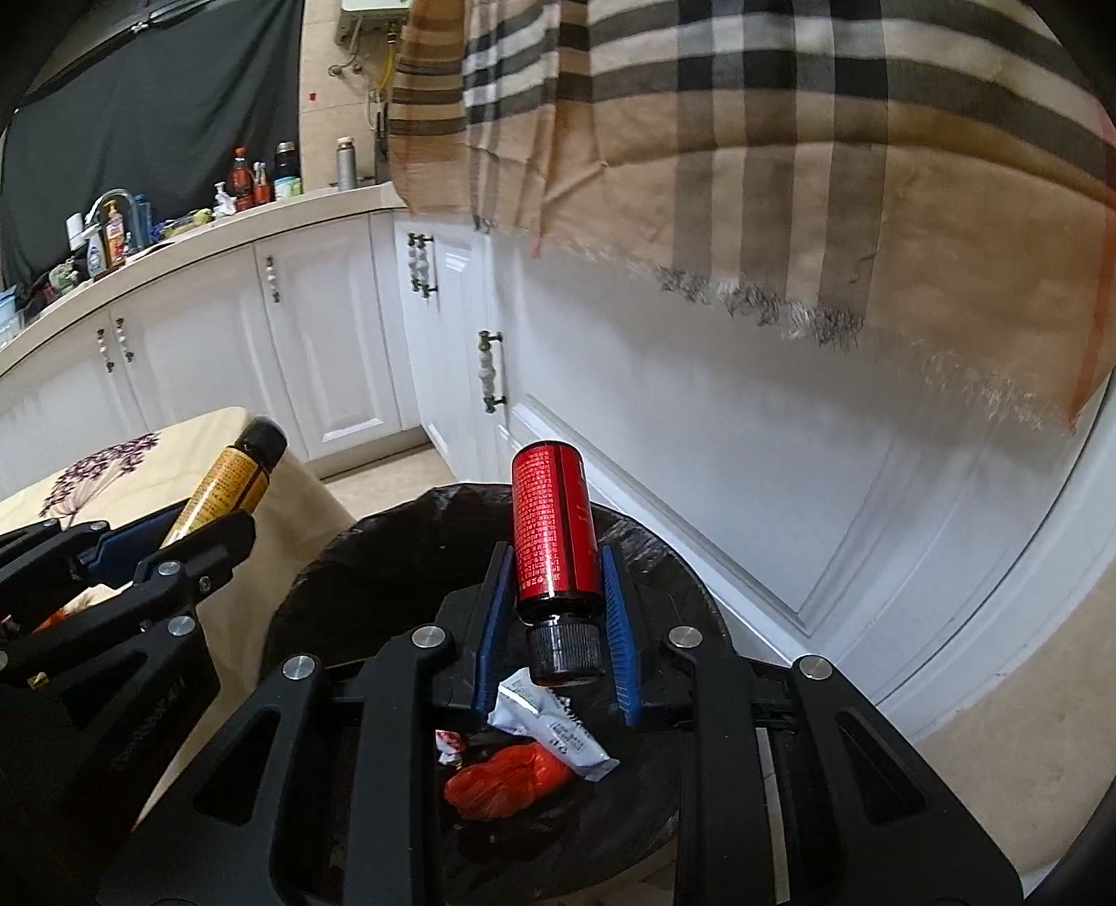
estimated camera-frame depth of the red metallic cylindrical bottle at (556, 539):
4 in
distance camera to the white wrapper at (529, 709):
10 in
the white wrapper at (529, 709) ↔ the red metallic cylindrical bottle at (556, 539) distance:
8 in
